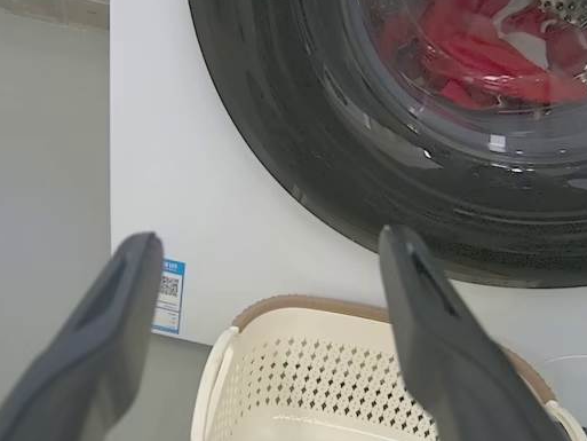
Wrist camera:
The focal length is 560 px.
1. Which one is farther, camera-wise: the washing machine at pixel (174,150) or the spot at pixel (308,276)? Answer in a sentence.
Ranking the washing machine at pixel (174,150) and the spot at pixel (308,276) by depth, the farther comes out as the spot at pixel (308,276).
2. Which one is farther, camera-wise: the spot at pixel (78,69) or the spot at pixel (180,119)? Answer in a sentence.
Ranking the spot at pixel (78,69) and the spot at pixel (180,119) by depth, the farther comes out as the spot at pixel (78,69).
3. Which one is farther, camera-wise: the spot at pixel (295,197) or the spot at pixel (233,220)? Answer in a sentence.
Ranking the spot at pixel (295,197) and the spot at pixel (233,220) by depth, the farther comes out as the spot at pixel (233,220).
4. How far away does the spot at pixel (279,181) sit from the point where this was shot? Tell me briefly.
The spot at pixel (279,181) sits 40.5cm from the camera.
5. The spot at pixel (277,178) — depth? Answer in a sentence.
The spot at pixel (277,178) appears at a camera distance of 40.2cm.
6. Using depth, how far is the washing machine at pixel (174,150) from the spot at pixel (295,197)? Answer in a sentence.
The real-world distance between the washing machine at pixel (174,150) and the spot at pixel (295,197) is approximately 10.7cm.
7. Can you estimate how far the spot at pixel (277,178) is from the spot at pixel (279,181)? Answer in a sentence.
distance from the spot at pixel (279,181) to the spot at pixel (277,178) is roughly 0.4cm
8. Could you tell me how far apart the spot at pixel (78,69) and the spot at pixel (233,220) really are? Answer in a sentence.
The distance separating the spot at pixel (78,69) and the spot at pixel (233,220) is roughly 66.0cm.
